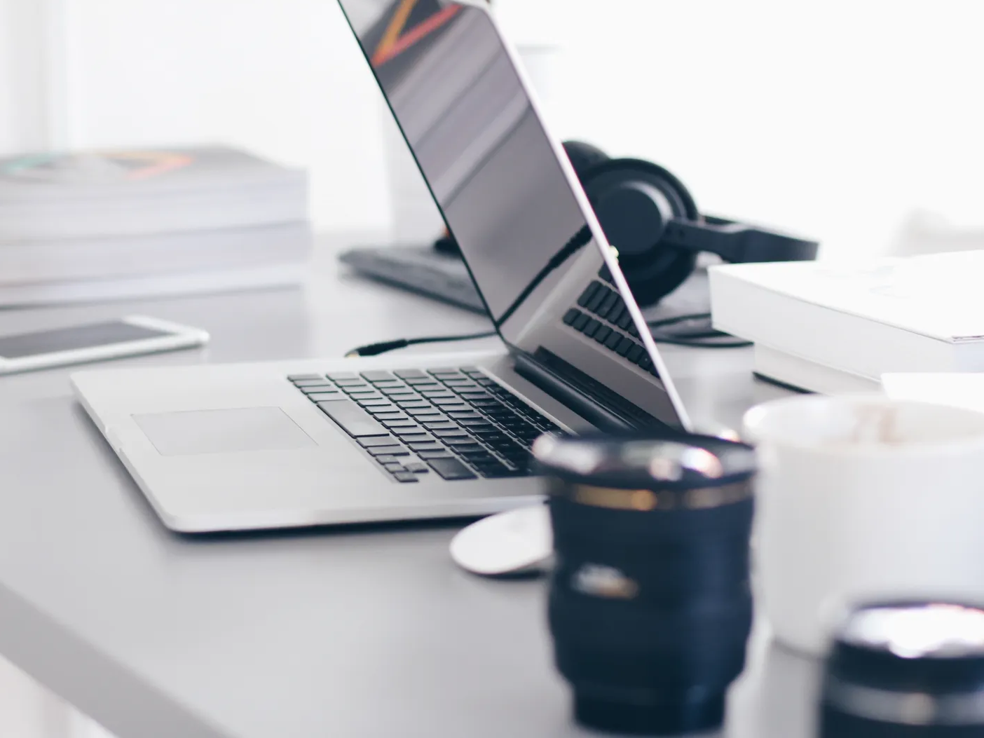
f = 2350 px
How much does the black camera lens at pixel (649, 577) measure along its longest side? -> approximately 0.3 feet
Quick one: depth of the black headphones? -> approximately 4.1 feet
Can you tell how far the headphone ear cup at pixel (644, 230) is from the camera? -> approximately 4.2 feet
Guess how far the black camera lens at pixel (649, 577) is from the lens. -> approximately 2.4 feet
